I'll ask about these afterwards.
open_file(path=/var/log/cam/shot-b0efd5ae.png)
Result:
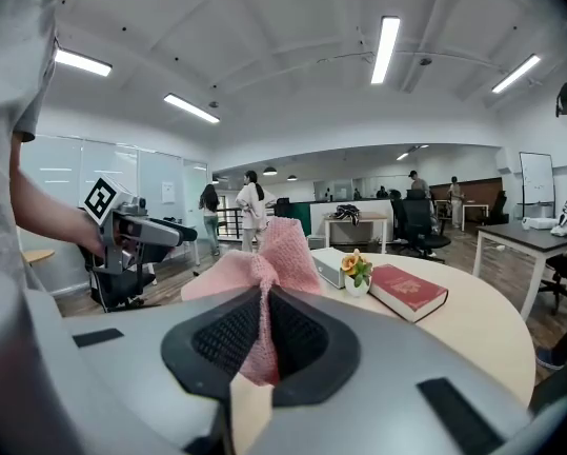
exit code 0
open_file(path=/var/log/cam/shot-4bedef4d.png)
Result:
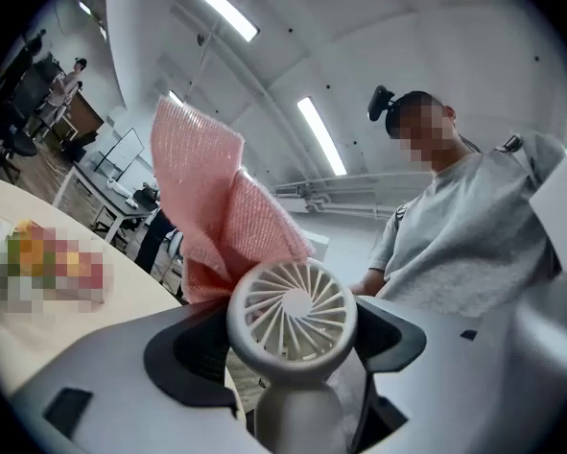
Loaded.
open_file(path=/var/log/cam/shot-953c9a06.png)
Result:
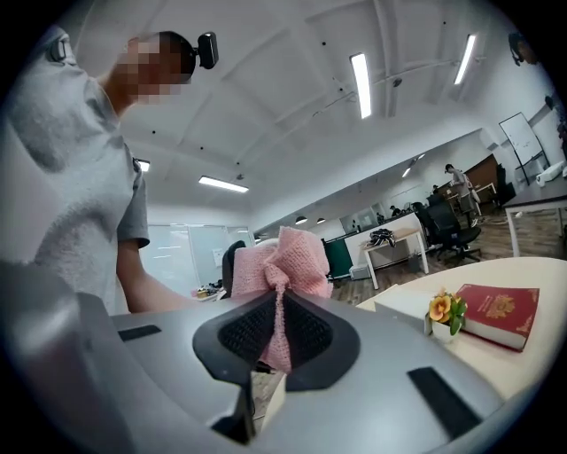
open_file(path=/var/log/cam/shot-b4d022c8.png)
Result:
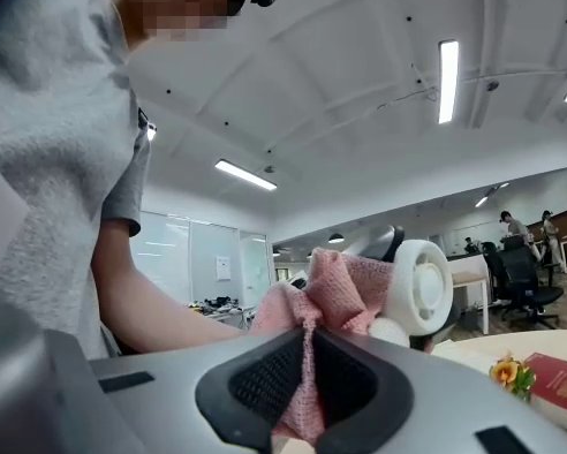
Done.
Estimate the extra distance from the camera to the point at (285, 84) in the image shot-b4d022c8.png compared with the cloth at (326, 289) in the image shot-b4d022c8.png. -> 2.13 meters.
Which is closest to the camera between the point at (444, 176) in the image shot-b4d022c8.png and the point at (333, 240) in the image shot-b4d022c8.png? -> The point at (444, 176) in the image shot-b4d022c8.png.
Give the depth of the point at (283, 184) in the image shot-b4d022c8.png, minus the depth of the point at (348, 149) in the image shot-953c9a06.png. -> 1.52 meters.
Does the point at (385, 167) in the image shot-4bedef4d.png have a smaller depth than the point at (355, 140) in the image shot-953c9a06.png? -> Yes.
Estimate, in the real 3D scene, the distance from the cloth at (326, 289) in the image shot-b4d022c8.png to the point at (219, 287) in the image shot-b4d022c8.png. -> 3.60 meters.
